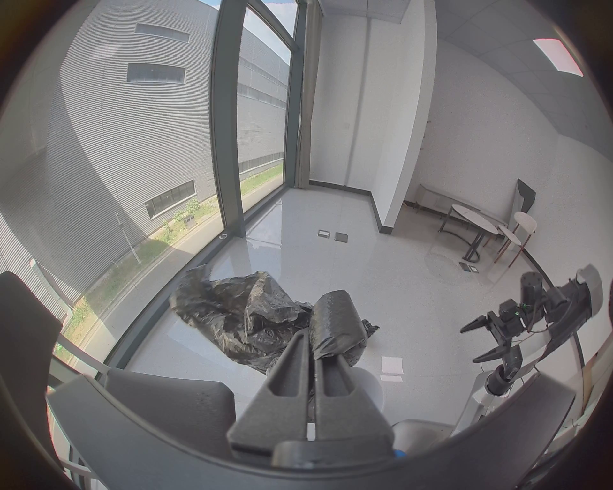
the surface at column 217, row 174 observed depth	103 cm.
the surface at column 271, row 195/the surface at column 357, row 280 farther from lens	The surface at column 271, row 195.
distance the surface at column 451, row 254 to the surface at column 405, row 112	157 cm.
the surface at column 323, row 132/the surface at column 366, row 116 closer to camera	The surface at column 366, row 116.
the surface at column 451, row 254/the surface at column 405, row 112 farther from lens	The surface at column 451, row 254.
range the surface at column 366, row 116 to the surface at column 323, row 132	64 cm.
